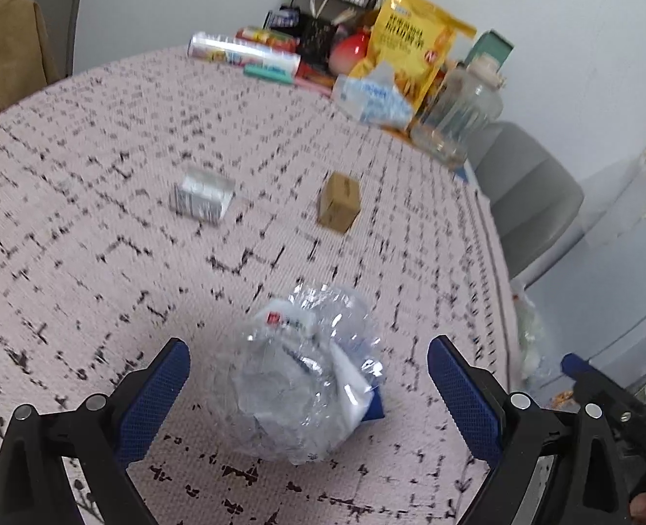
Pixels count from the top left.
**Question:** In the actual world, point (480,408) is how far from point (260,141)?
**Answer:** About 12.3 inches.

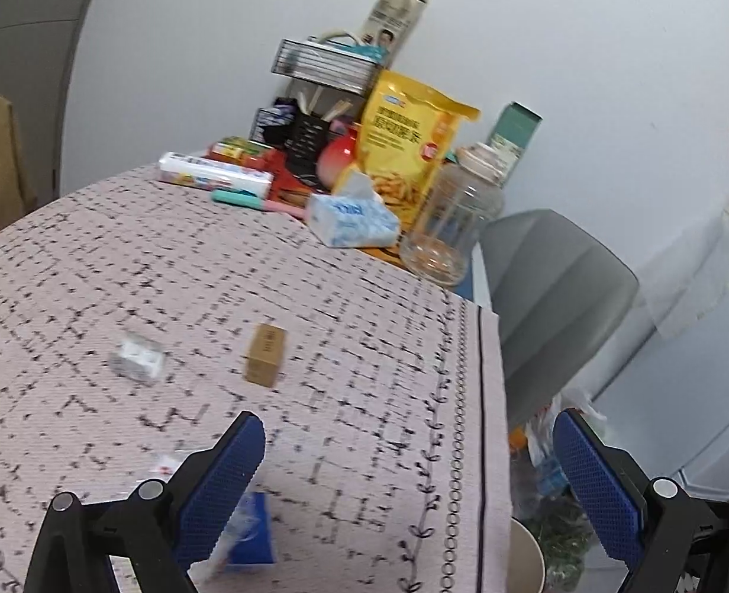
**Question:** In the actual world, point (232,256) is how far from point (528,211)?
**Answer:** About 31.0 inches.

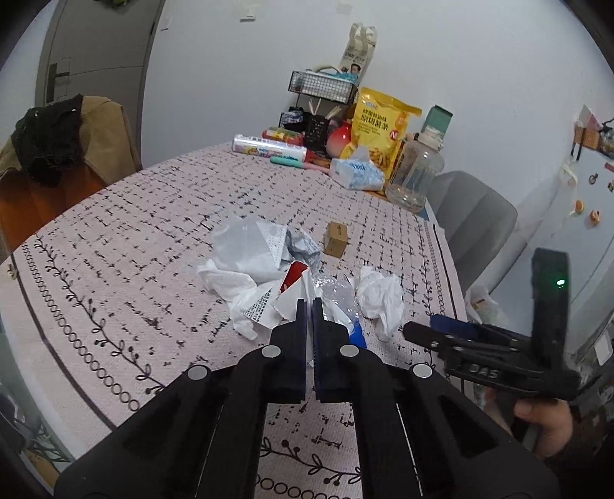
**Question:** In the actual world, point (220,194) is how far from point (472,140)?
**Answer:** About 40.5 inches.

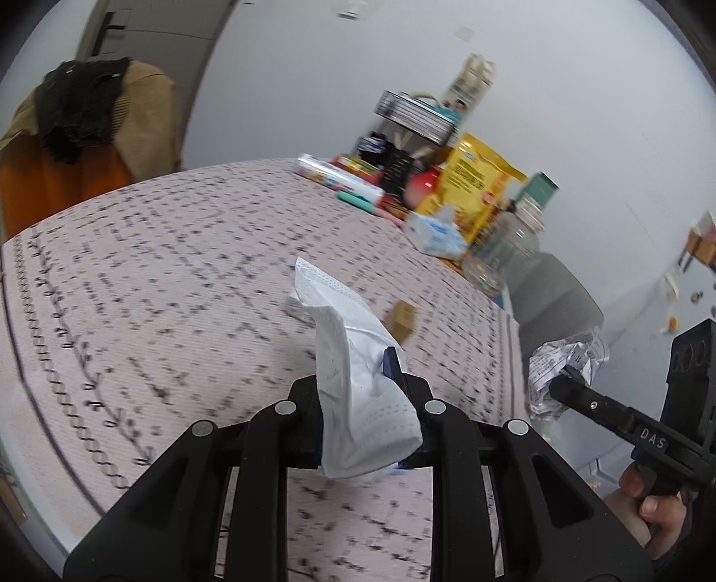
**Question:** In the actual world, point (377,490) is how far from point (557,130)?
**Answer:** About 44.3 inches.

